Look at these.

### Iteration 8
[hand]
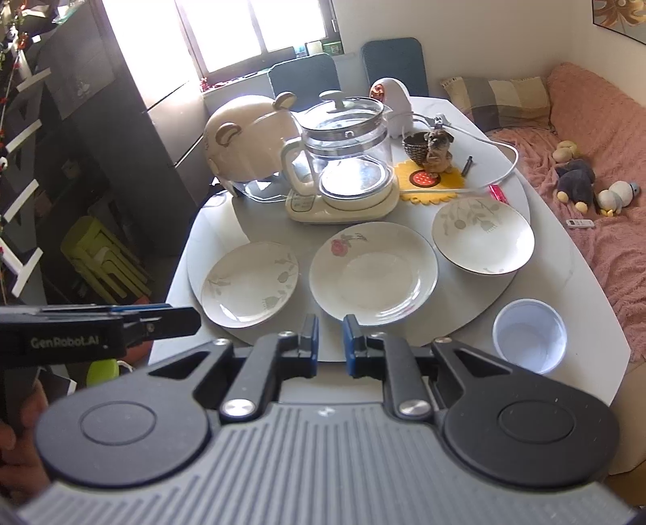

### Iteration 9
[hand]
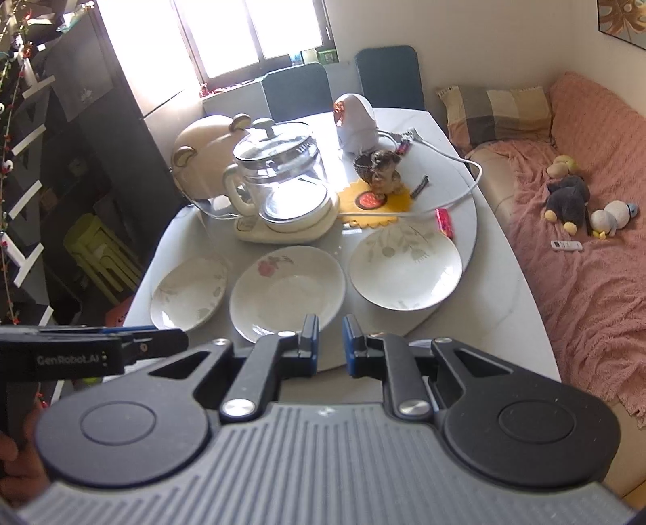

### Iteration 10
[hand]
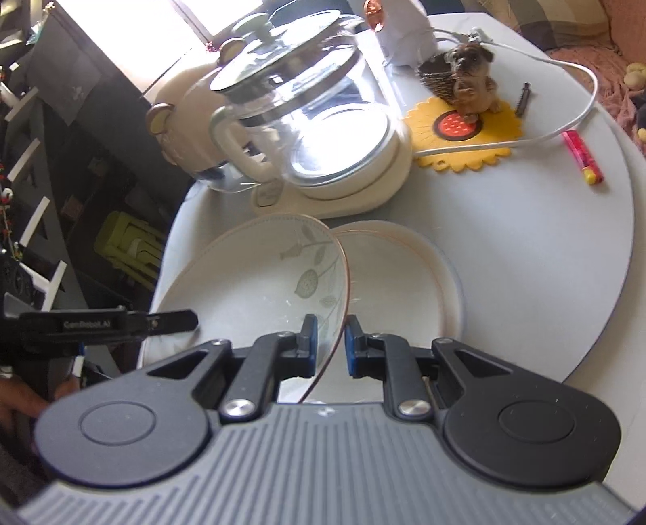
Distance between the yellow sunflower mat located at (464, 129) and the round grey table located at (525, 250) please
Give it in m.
0.190 m.
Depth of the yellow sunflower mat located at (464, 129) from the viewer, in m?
0.338 m.
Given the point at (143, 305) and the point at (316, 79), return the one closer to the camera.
The point at (316, 79).
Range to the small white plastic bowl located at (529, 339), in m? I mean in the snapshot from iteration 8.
0.356 m.
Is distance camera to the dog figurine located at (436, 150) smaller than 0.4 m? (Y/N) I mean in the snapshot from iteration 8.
N.
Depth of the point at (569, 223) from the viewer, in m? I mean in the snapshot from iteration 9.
0.871 m.
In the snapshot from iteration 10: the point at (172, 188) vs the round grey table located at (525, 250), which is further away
The point at (172, 188).
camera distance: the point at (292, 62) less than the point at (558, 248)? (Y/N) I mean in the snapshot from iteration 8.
N.
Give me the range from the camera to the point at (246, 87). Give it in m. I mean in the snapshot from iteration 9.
1.542 m.
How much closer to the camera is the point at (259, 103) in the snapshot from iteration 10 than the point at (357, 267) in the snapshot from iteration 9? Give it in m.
0.253 m.
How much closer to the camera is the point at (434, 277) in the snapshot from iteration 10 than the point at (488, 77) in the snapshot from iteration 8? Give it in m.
1.191 m.
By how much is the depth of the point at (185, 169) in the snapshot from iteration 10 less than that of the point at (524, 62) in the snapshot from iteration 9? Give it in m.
0.758 m.
